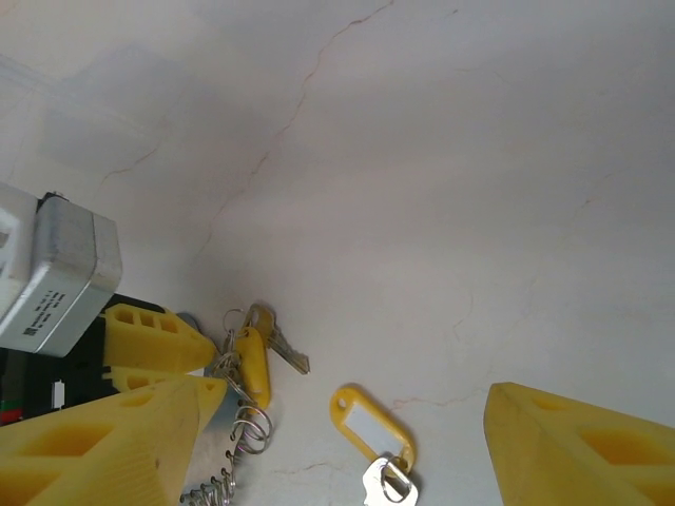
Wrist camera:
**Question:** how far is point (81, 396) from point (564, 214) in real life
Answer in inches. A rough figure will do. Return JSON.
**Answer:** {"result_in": 8}

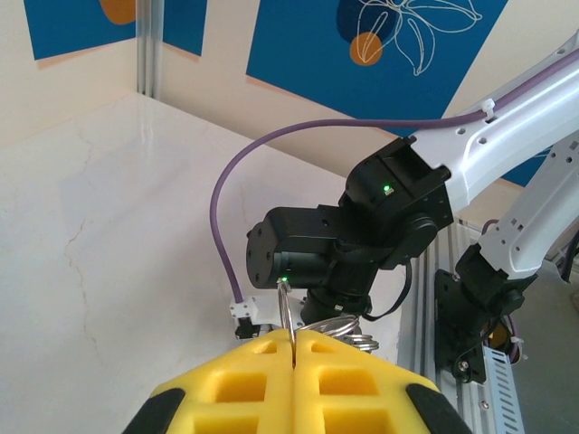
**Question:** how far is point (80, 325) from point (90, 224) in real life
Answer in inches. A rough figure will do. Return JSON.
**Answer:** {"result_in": 7}

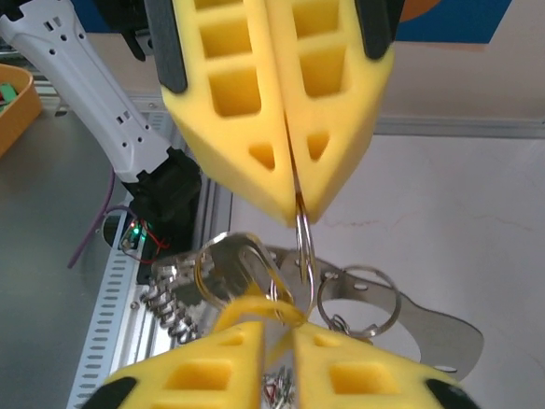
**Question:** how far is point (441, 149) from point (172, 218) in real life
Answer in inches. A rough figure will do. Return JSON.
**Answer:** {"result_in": 20}

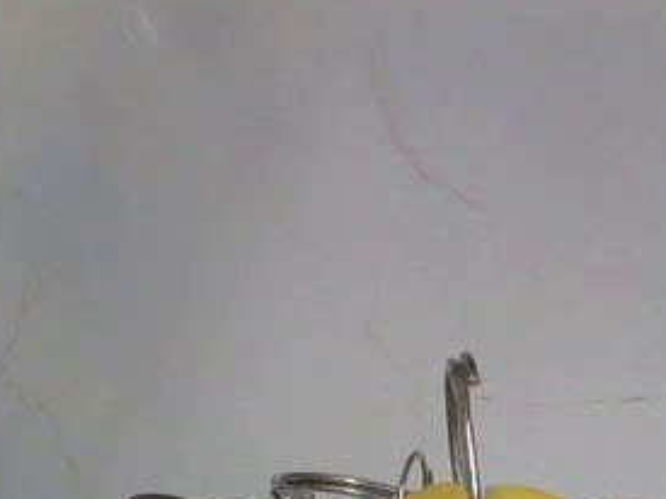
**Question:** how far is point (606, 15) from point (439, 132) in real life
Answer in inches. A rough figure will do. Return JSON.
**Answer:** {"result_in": 6}

